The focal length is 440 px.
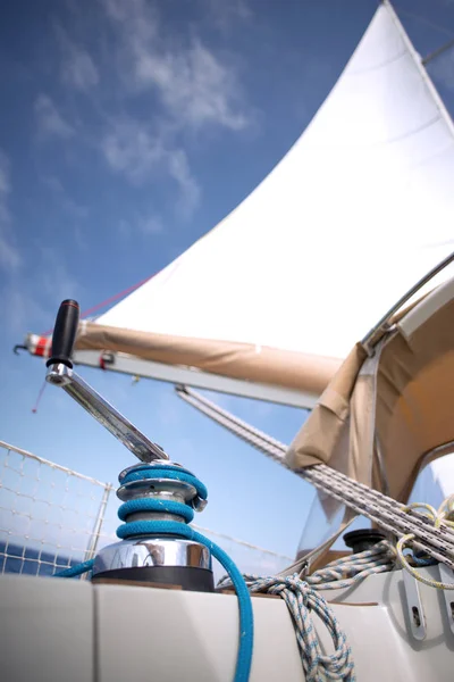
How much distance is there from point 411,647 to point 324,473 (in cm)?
49

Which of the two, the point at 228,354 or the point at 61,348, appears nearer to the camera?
the point at 61,348

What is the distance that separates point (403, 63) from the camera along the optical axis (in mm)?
4449

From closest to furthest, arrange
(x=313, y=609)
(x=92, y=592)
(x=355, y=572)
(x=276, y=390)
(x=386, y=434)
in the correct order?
(x=92, y=592)
(x=313, y=609)
(x=355, y=572)
(x=386, y=434)
(x=276, y=390)

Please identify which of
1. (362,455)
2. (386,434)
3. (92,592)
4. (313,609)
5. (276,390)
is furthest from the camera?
(276,390)

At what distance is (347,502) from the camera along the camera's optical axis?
978 millimetres

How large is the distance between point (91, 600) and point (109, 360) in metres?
2.12

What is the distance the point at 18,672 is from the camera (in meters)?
0.29

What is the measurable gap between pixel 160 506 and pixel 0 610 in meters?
0.22

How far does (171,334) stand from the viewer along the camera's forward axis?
2.38m

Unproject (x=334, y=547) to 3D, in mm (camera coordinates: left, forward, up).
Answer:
(-322, 1315, -618)

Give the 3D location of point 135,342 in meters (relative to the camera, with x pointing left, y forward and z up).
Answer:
(0.49, 2.34, -0.01)

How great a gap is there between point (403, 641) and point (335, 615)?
0.15 m

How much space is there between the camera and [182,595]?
427 millimetres

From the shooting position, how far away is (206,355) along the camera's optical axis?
7.33ft

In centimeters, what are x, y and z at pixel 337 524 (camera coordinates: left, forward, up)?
(-29, 114, -48)

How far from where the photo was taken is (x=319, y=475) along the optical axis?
113 centimetres

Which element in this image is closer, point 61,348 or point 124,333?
point 61,348

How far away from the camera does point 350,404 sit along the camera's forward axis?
4.15 feet

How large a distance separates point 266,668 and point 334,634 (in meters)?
0.14

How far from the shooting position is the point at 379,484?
132 cm

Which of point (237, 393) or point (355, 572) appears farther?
point (237, 393)

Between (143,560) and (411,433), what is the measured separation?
126 centimetres
